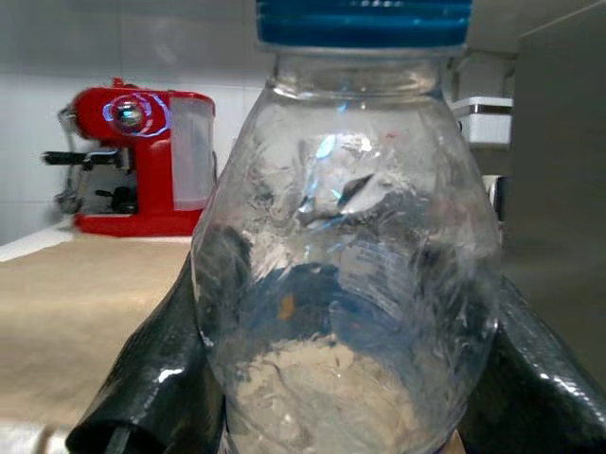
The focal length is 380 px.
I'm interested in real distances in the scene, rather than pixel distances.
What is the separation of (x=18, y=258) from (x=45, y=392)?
0.727 ft

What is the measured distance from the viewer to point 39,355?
35.4 centimetres

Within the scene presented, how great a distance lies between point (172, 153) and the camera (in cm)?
70.8

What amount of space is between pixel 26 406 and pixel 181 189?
0.43m

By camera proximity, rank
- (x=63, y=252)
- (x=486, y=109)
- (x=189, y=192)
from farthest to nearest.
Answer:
(x=486, y=109), (x=189, y=192), (x=63, y=252)

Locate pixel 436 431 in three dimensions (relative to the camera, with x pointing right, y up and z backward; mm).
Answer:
(22, -35, -64)

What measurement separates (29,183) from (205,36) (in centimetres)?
51.6

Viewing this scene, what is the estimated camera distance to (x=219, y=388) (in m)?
0.07

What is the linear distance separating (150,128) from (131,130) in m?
0.03

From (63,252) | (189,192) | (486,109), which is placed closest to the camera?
(63,252)

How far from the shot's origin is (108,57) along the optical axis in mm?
849

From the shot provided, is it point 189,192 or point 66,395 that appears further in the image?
point 189,192

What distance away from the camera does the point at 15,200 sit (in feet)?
2.79

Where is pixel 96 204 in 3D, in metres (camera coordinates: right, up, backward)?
(-0.446, 0.037, -0.821)

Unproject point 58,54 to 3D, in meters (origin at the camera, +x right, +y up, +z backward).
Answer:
(-0.536, 0.368, -0.835)

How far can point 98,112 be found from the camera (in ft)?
2.17

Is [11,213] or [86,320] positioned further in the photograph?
[11,213]

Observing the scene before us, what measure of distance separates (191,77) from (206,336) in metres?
0.93

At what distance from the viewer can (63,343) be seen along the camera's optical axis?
0.36 meters

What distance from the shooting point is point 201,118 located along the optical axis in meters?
0.76

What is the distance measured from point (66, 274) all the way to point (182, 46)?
63.2 centimetres

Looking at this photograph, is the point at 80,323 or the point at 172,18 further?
the point at 172,18

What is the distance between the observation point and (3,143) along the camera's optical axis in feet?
2.73
